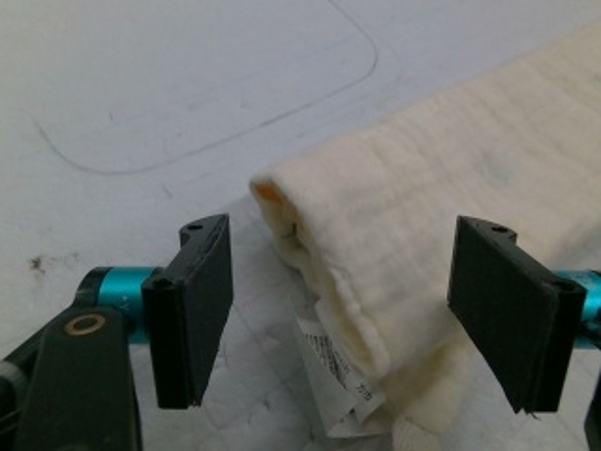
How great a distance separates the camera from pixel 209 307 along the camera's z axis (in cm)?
7.7

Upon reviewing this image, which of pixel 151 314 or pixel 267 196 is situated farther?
pixel 267 196

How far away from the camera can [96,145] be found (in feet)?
0.463

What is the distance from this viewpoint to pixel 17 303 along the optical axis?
11.1 cm

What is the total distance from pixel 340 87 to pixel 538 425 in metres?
0.139

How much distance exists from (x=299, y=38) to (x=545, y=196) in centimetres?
12.4

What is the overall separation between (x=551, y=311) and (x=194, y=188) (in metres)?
0.109

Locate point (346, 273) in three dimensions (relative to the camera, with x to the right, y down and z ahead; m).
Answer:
(0.011, 0.011, 0.093)

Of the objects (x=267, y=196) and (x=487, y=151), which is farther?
(x=487, y=151)

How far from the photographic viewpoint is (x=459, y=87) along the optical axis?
0.511ft

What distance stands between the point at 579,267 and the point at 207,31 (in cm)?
17.6

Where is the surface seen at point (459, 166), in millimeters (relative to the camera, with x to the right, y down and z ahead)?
(53, -20, 136)

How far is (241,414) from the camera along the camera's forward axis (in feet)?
0.345

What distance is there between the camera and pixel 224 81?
6.52 inches

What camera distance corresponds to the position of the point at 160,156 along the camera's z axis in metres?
0.143

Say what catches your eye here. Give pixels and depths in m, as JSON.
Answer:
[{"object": "small white label", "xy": [337, 374], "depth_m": 0.090}]

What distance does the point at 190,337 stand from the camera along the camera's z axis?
6.7 centimetres

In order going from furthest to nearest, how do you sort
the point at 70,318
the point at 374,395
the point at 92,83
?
the point at 92,83 → the point at 374,395 → the point at 70,318
